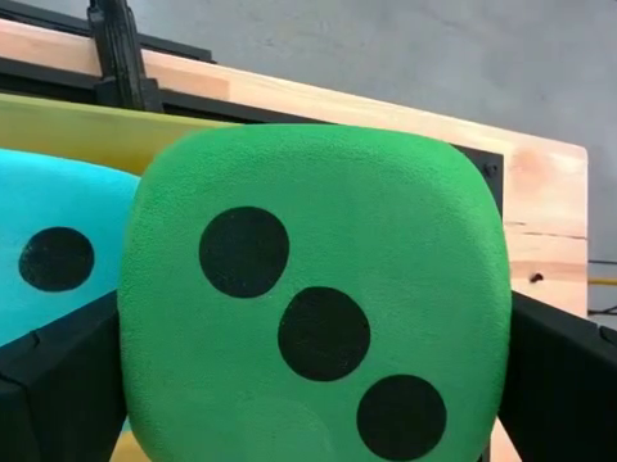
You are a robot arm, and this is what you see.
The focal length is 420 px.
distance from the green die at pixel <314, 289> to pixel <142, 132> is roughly 92 millimetres
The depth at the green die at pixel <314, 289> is 78 millimetres.
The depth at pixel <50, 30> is 177 millimetres.
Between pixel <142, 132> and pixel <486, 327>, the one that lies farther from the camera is pixel <142, 132>.
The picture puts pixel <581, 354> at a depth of 72 millimetres.
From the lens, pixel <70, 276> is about 104 millimetres away.
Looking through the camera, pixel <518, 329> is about 86 millimetres away.
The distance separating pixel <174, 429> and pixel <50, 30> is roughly 184 millimetres.
